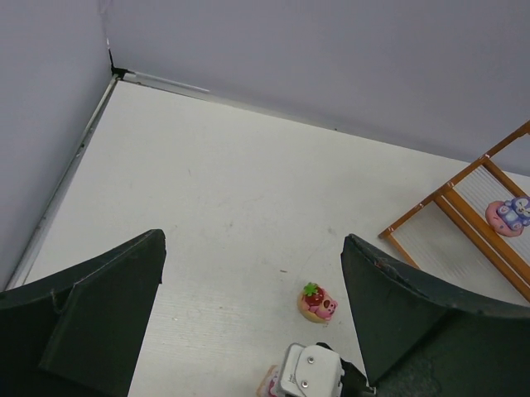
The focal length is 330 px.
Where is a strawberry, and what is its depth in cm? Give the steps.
Pixel: (313, 294)
Edges: (313, 283), (313, 306)
Size in the image = 306 - 283 = 23 px
Real size ~ 3.6 cm
Distance = focal length * real size / size in the image = 330 * 3.6 / 23 = 51.7 cm
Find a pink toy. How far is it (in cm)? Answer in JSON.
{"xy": [493, 219], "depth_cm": 49.9}
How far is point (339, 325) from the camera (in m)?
0.545
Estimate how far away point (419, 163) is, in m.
0.764
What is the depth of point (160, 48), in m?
0.662
